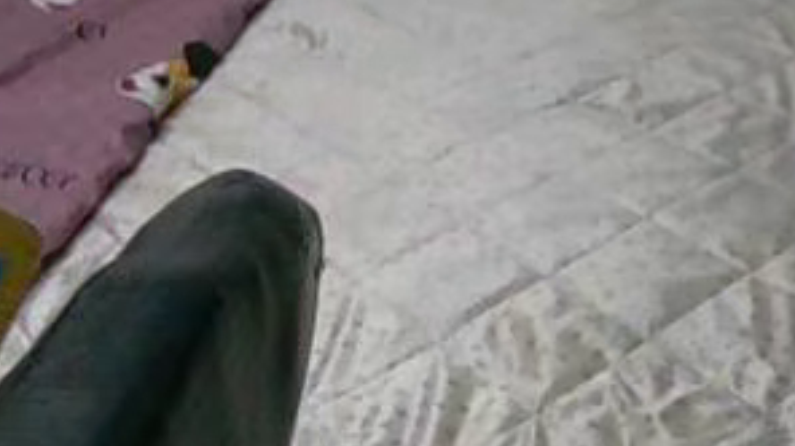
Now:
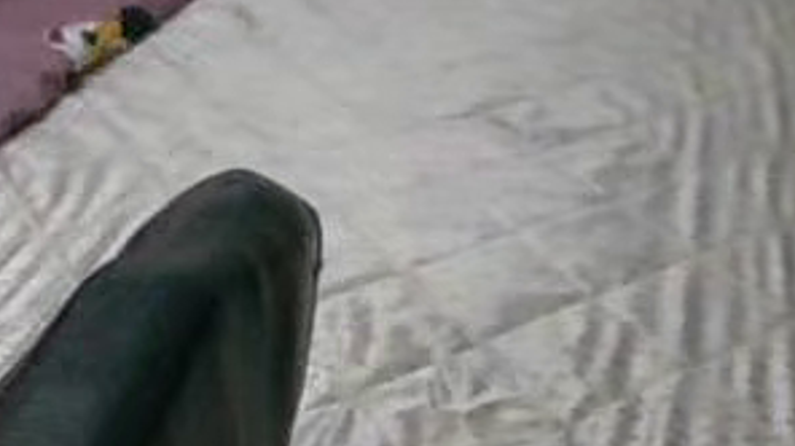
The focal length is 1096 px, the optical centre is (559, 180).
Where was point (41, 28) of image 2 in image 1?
[111, 78]
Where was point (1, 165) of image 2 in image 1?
[106, 225]
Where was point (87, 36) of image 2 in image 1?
[158, 79]
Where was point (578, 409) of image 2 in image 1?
[772, 392]
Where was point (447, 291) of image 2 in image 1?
[601, 289]
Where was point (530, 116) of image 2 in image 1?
[627, 96]
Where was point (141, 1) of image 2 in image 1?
[200, 35]
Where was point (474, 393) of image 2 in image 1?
[660, 391]
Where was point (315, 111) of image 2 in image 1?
[408, 123]
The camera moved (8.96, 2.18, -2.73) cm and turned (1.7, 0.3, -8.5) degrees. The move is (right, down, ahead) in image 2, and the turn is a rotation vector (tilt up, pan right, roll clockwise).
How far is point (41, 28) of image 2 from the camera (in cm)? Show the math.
Match in image 1: (111, 78)
Lens distortion: small
Without the rotation = (111, 78) rotated by (-1.7, -0.3, 8.5) degrees = (123, 45)
Parallax in x = 123 - 41 = 82 px
Pixels from centre = 123 - 559 = -436 px
Depth = (focal length * move right - pixels from centre * move ahead) / parallax = (1096 * 8.96 - (-436) * (-2.73)) / 82 = (9820.16 - 1190.28) / 82 = 8629.88 / 82 = 105.2 cm
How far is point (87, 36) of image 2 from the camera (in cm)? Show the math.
Match in image 1: (158, 79)
Lens distortion: small
Without the rotation = (158, 79) rotated by (-1.7, -0.3, 8.5) degrees = (170, 53)
Parallax in x = 170 - 87 = 83 px
Pixels from centre = 170 - 559 = -389 px
Depth = (focal length * move right - pixels from centre * move ahead) / parallax = (1096 * 8.96 - (-389) * (-2.73)) / 83 = (9820.16 - 1061.97) / 83 = 8758.19 / 83 = 105.5 cm
